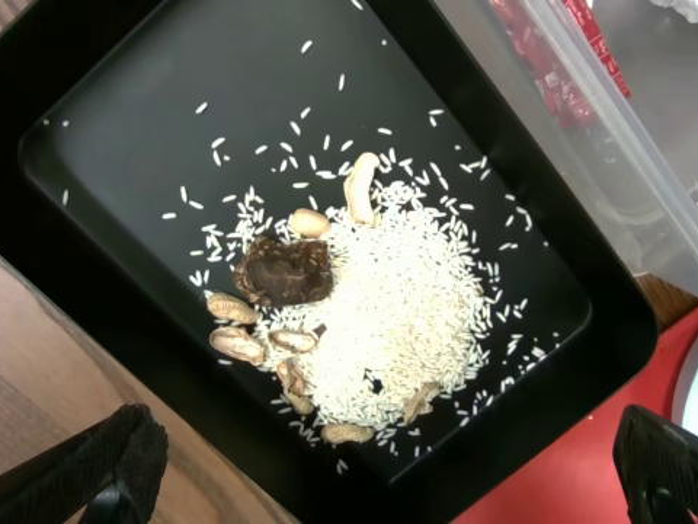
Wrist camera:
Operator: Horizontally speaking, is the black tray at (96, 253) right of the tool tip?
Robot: No
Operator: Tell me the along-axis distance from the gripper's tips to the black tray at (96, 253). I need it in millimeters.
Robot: About 125 mm along the axis.
